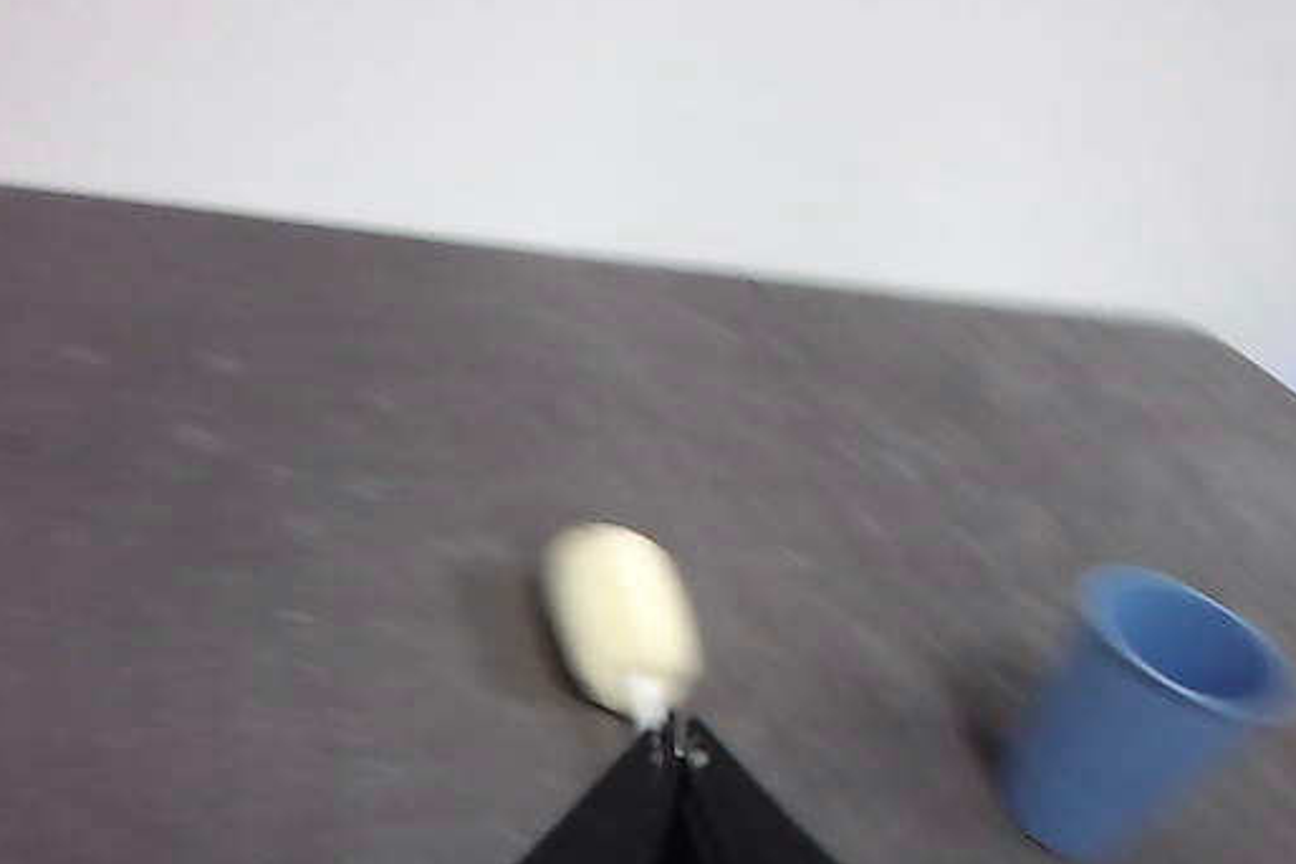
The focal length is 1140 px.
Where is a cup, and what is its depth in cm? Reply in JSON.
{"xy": [1150, 711], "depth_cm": 42.4}
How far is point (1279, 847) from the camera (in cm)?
53.3
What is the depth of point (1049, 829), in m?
0.48
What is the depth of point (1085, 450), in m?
0.82
